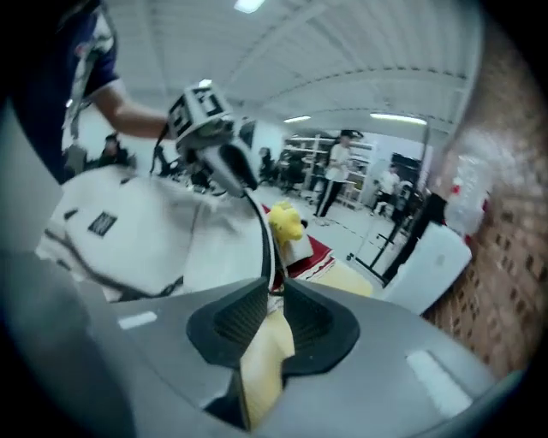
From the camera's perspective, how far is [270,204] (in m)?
2.631

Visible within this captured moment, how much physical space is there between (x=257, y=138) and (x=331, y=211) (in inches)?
150.09

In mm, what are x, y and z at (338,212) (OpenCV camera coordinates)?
(1489, -64, 2935)

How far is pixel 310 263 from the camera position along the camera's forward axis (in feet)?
0.855

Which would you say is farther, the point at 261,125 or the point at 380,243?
the point at 261,125

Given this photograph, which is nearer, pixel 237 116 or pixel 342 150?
pixel 342 150

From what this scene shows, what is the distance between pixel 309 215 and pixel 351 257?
1.222m

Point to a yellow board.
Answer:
[262, 360]

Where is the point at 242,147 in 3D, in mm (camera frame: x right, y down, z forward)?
(-64, -128, 222)

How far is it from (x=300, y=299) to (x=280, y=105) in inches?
204.67

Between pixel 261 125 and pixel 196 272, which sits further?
pixel 261 125

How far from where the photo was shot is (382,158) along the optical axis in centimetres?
328.9

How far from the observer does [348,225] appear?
2340 millimetres

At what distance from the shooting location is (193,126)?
13.5cm

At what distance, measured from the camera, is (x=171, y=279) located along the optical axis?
5.64 inches

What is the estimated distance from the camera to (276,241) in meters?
0.232

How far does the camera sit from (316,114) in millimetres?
3587

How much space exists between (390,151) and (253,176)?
4.984m
